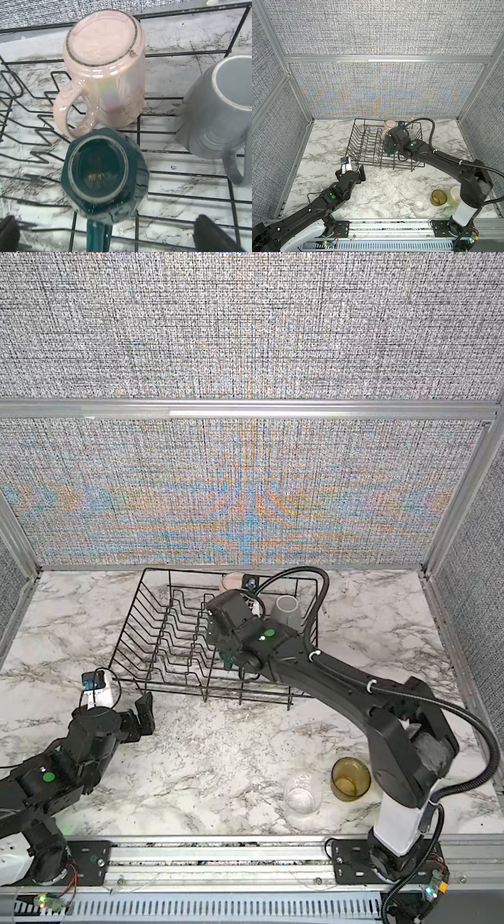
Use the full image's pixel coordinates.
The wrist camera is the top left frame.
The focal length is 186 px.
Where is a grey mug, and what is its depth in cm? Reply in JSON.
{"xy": [229, 105], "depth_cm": 15.0}
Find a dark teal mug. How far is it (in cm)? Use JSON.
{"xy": [102, 174], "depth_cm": 13.8}
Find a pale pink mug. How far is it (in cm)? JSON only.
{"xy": [105, 70], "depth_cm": 16.9}
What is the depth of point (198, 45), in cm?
32.6
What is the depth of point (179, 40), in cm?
33.6
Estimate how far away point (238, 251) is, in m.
0.068
